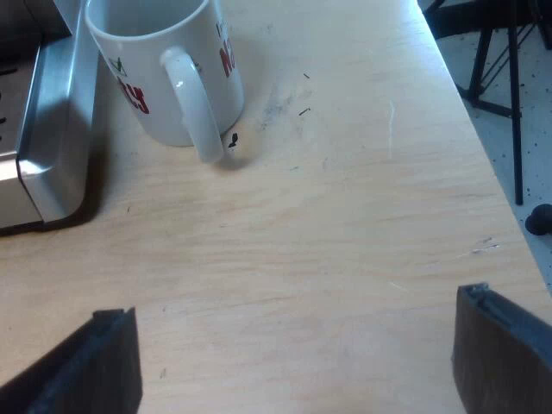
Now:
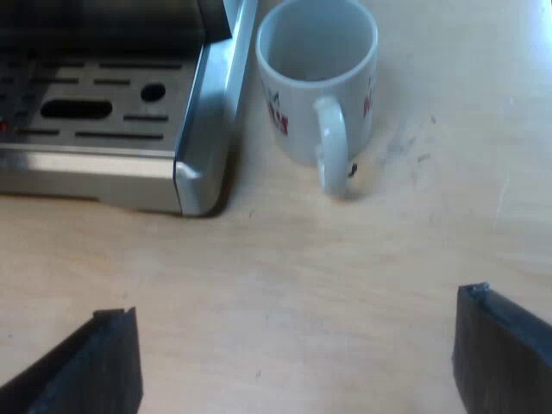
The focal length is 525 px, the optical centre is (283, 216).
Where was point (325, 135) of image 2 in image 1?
[179, 87]
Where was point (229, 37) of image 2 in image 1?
[69, 36]
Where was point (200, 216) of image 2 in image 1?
[69, 223]
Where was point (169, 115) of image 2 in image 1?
[7, 117]
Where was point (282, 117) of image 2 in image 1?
[136, 91]
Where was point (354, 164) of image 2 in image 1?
[234, 133]
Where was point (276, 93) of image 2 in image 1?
[118, 60]
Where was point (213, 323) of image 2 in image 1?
hidden
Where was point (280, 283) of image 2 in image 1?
[174, 269]
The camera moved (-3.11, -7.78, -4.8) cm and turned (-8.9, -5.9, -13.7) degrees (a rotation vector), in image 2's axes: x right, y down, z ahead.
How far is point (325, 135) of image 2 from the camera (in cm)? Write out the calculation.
Same point in image 1: (179, 87)
Lens distortion: small
With the camera's turn undone = (179, 87) rotated by (8.9, 5.9, 13.7) degrees = (274, -17)
Shift in y = -17 - 135 = -152 px
Pixels from centre = -17 - 216 = -233 px
Depth = (focal length * move down - pixels from centre * move ahead) / shift = (525 * (-7.78) - (-233) * (-4.8)) / (-152) = (-4084.5 - 1118.4) / (-152) = -5202.9 / (-152) = 34.2 cm
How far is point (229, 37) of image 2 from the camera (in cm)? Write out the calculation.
Same point in image 1: (69, 36)
Lens distortion: small
With the camera's turn undone = (69, 36) rotated by (8.9, 5.9, 13.7) degrees = (176, -95)
Shift in y = -95 - 37 = -132 px
Pixels from centre = -95 - 216 = -311 px
Depth = (focal length * move down - pixels from centre * move ahead) / shift = (525 * (-7.78) - (-311) * (-4.8)) / (-132) = (-4084.5 - 1492.8) / (-132) = -5577.3 / (-132) = 42.3 cm
